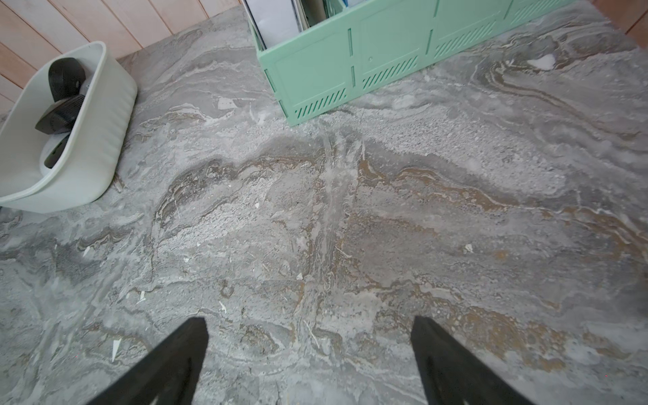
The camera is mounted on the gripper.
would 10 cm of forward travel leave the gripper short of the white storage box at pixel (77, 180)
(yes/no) Yes
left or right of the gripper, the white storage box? Compared with the jaws, the white storage box is off to the left.
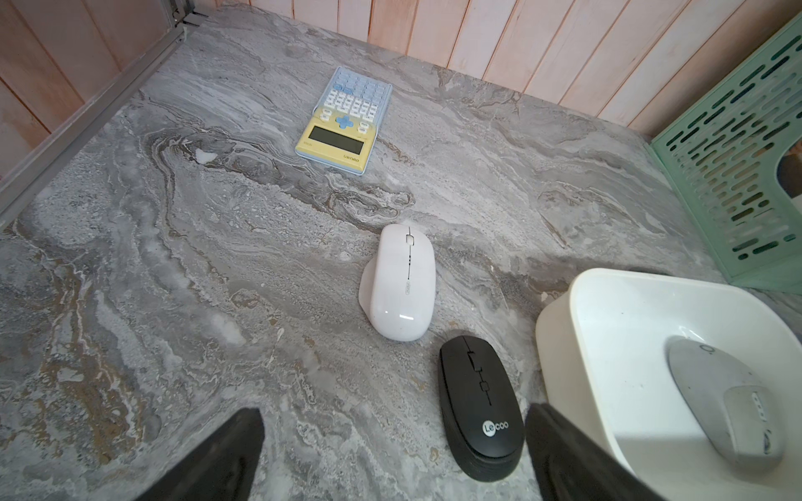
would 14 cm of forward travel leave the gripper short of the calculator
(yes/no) Yes
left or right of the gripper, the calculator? Compared with the jaws, the calculator is off to the left.
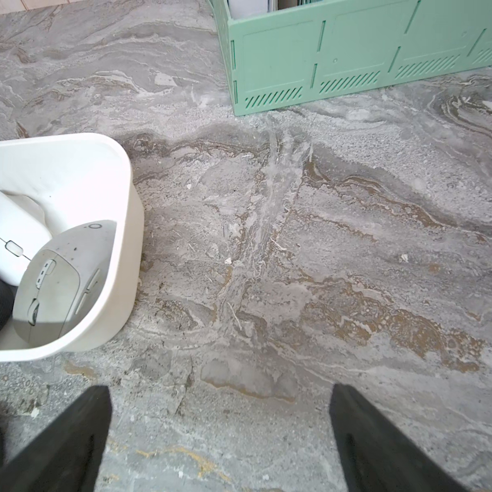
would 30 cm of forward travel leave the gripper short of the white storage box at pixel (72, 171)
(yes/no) No
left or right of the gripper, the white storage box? Compared with the jaws, the white storage box is off to the left.
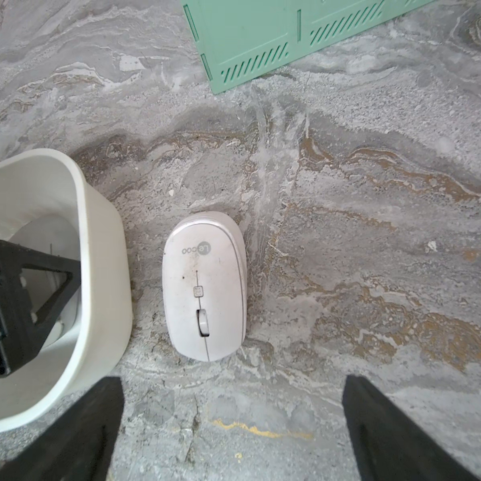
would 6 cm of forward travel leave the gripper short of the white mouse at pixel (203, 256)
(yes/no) Yes
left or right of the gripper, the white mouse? Compared with the jaws, the white mouse is off to the left.
